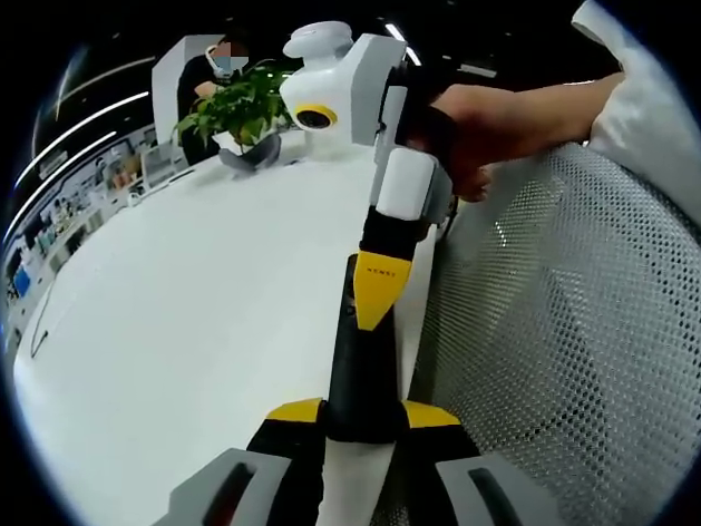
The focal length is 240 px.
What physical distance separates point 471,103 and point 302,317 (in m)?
0.189

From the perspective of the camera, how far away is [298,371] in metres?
0.138

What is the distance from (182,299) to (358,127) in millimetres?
222

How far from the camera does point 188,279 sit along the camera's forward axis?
0.219 meters

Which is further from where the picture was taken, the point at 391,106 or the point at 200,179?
the point at 200,179

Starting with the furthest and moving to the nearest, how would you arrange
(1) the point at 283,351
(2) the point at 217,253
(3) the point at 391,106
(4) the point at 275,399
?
(2) the point at 217,253, (1) the point at 283,351, (4) the point at 275,399, (3) the point at 391,106

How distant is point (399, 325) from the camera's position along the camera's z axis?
163 millimetres

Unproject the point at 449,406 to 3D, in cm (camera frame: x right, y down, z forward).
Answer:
(6.4, 9.3, 12.4)

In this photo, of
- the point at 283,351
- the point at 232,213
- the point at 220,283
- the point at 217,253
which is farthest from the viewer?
the point at 232,213

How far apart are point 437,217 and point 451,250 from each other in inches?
4.53

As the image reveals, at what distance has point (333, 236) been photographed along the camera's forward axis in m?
0.264

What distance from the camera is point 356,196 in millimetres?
357

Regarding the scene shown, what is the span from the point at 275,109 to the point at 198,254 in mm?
506

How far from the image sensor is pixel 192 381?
0.127m

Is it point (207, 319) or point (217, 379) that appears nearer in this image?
point (217, 379)

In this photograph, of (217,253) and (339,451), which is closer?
(339,451)

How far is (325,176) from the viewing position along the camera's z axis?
451 millimetres

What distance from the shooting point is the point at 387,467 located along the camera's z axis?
8.7 centimetres

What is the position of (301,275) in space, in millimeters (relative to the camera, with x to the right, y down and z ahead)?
(-45, 11, 213)

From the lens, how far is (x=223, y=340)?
0.157 meters

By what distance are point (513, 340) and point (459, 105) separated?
0.466 feet

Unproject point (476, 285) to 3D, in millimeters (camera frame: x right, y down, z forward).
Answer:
(96, 16, 161)

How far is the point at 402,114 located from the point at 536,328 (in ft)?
0.425
